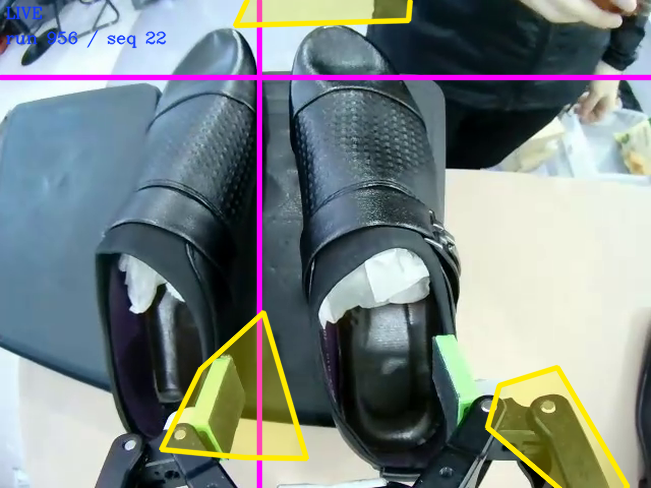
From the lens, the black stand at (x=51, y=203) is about 26.0 centimeters away.
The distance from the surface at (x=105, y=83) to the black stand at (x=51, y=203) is 183.8 centimeters.
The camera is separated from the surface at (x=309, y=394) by 24.3 centimeters.
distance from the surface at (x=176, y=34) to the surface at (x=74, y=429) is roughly 197.7 centimeters
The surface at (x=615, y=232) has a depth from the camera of 32.4 centimeters.
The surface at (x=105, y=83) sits 158.6 centimeters from the camera.
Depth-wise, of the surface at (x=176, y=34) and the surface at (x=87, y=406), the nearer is the surface at (x=87, y=406).
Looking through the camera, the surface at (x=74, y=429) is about 30.0 centimeters away.
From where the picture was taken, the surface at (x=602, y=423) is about 27.4 centimeters away.
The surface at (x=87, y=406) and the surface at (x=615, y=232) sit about 60.4 centimeters from each other.
